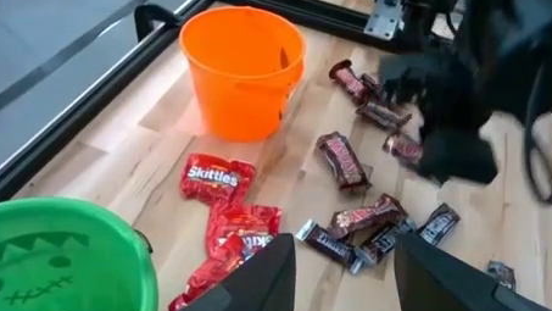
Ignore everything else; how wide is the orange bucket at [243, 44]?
about 4.9 inches
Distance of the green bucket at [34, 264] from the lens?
about 11.9 inches
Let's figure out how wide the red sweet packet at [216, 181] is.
about 3.1 inches
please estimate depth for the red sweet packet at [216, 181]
about 18.0 inches
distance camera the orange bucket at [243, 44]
about 21.0 inches
